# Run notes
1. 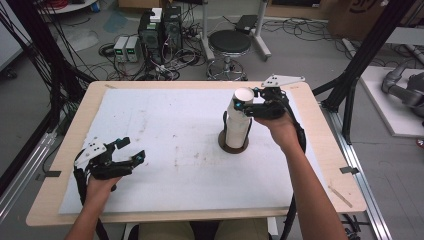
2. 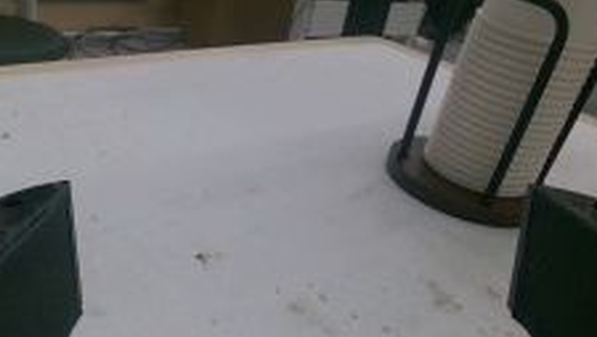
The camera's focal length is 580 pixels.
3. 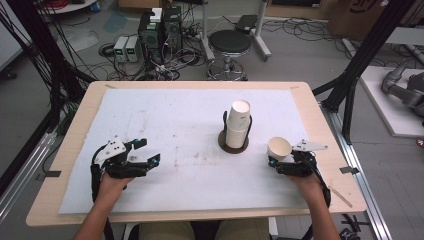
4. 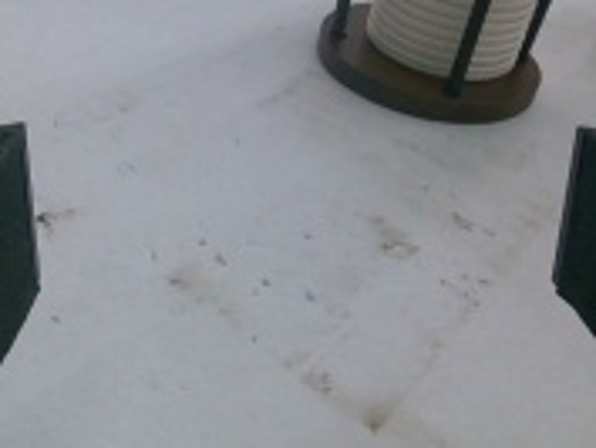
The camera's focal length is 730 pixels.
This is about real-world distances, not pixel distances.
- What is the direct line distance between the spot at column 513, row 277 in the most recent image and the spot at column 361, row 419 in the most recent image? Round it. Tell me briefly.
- roughly 8cm
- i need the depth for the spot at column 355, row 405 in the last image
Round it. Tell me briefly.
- 20cm.
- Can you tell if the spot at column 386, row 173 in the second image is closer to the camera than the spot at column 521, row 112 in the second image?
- No
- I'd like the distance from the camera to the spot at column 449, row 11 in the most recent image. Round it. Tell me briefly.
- 31cm.
